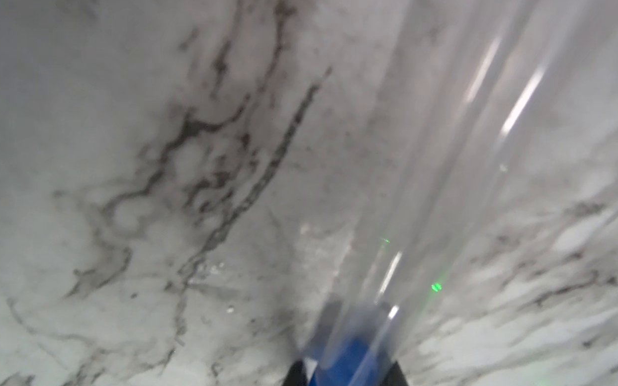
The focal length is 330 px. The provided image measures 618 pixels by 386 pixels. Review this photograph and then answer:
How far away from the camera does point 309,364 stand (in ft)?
0.307

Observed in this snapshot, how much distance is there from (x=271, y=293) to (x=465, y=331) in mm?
51

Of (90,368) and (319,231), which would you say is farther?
(90,368)

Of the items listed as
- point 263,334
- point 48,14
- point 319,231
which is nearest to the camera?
point 48,14

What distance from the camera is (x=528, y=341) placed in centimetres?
8.7

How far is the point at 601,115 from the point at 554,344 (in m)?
0.067

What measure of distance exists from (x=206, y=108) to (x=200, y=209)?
1.9cm

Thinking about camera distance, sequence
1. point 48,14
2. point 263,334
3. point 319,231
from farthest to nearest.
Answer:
point 263,334 > point 319,231 > point 48,14

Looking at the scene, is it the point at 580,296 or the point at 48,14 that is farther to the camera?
the point at 580,296

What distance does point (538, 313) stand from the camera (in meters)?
0.080

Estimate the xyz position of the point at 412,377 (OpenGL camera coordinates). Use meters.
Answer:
(0.031, -0.052, -0.098)

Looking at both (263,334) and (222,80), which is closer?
(222,80)

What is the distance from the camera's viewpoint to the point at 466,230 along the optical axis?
0.064m

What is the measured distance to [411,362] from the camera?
3.68 inches

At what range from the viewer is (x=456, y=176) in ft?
0.187

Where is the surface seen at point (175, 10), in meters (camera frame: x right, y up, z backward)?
(-0.017, 0.022, -0.044)

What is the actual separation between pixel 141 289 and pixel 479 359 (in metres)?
0.090

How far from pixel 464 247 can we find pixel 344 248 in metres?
0.025

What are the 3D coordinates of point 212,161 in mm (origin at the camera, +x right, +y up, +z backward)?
(-16, 5, -57)

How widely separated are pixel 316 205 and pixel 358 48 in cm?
2.7

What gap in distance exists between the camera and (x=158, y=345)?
8.9 cm

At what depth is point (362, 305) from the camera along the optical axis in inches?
3.08

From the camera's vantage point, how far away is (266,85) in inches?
1.94
